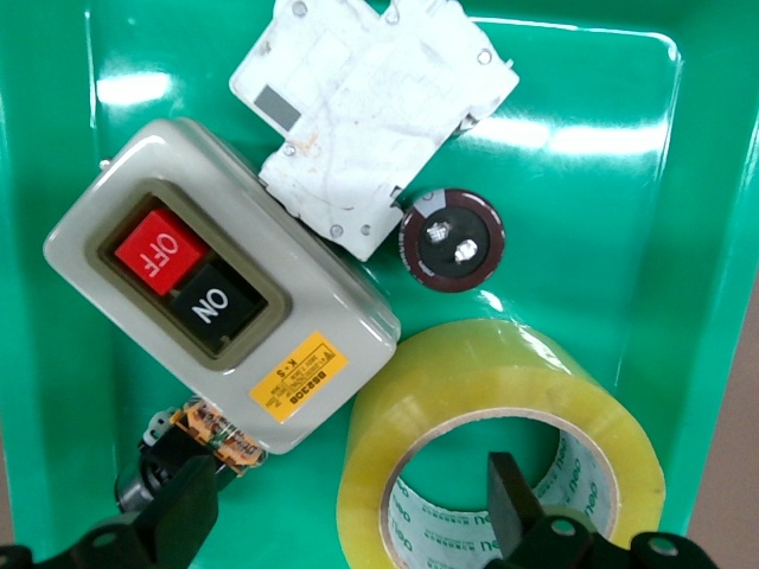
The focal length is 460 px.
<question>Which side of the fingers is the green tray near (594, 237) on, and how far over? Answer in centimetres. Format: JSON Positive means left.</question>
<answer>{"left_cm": -9.4}</answer>
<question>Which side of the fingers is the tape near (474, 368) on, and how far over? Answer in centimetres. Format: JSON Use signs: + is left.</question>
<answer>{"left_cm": -4.0}</answer>
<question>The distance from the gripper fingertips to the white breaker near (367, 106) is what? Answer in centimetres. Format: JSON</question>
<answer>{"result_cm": 12.0}</answer>
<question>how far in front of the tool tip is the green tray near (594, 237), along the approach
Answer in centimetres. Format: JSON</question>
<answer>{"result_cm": 2.4}</answer>
